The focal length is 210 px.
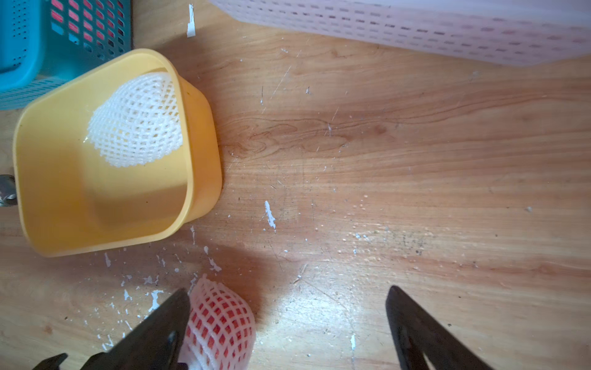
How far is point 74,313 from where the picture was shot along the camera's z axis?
31.2 centimetres

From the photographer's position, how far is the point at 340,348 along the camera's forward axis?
0.203 m

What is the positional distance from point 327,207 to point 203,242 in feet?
0.504

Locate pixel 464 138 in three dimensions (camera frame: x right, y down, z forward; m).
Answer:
(0.149, -0.033, 0.176)

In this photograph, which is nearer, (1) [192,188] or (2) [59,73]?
(1) [192,188]

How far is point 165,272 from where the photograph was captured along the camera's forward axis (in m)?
0.264

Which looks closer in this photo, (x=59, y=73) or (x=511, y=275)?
(x=511, y=275)

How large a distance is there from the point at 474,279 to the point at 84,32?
1.412 feet

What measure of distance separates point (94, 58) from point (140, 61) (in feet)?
0.282

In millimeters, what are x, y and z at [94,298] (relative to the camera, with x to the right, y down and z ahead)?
(-284, 161, 300)

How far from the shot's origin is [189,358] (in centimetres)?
16.5

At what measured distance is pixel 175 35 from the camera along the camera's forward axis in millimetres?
259

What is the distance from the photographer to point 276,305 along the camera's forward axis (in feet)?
0.729

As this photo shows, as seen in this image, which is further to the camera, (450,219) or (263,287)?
(263,287)

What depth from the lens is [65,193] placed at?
275mm

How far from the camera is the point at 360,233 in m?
0.199

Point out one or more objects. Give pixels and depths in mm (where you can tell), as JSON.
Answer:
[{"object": "yellow tub", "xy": [198, 128], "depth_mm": 197}, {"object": "empty foam net", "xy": [137, 122]}, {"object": "netted apple", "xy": [224, 317], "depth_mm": 193}]

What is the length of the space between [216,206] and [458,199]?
0.786 ft
